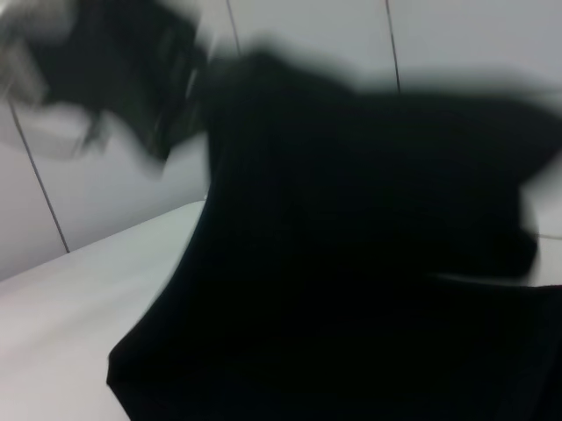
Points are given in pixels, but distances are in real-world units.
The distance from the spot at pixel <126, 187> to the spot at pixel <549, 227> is 25.1 in.
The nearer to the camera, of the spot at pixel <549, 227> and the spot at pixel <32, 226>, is the spot at pixel <549, 227>.
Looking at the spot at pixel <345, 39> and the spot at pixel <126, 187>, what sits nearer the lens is the spot at pixel <126, 187>.
